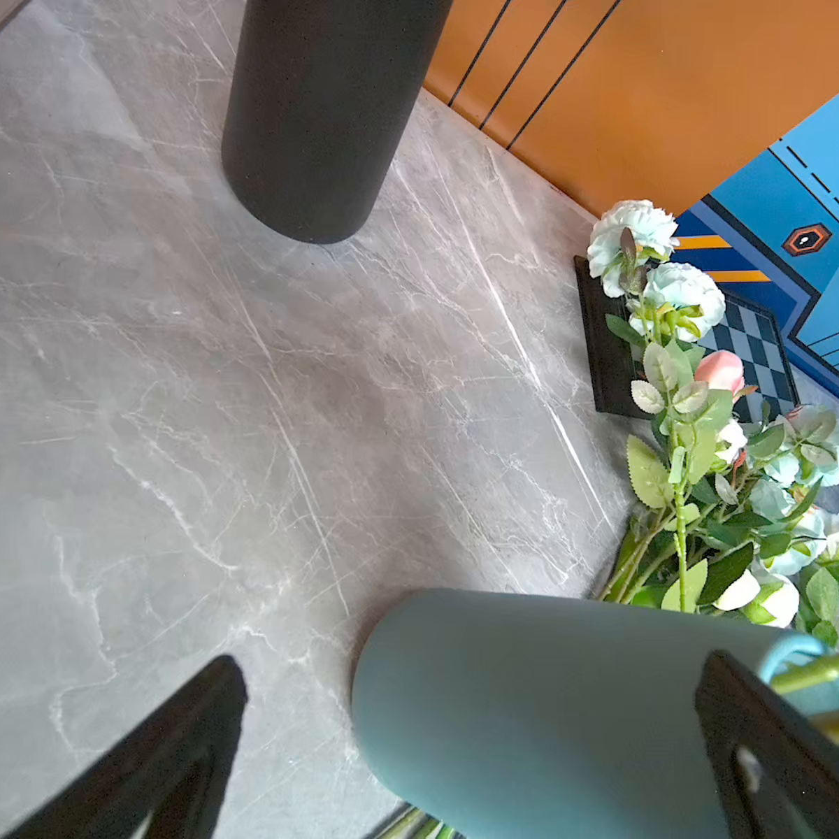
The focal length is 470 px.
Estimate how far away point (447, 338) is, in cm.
36.4
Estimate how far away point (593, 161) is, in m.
0.503
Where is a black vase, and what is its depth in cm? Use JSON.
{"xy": [333, 59], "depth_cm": 22.1}
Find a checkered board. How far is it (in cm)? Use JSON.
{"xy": [748, 333], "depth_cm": 55.6}
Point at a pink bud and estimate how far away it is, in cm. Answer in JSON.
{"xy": [720, 371], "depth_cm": 40.8}
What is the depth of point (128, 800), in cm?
6.1
